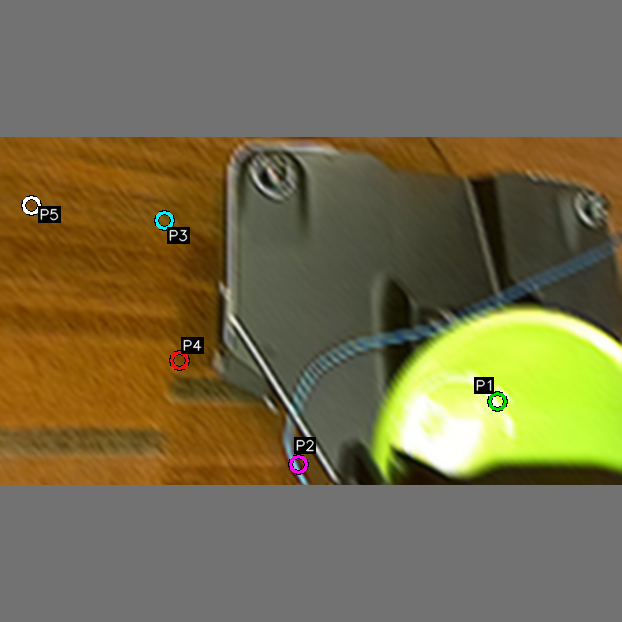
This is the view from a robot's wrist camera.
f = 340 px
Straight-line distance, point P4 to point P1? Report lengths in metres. About 0.637 m.
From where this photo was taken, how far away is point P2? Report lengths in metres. That's 0.423 m.
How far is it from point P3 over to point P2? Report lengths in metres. About 0.516 m apart.
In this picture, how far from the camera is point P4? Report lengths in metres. Roughly 0.675 m from the viewpoint.
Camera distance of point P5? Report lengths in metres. Approximately 0.613 m.
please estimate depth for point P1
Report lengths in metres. Close to 0.141 m.
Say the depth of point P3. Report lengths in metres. 0.658 m, roughly.
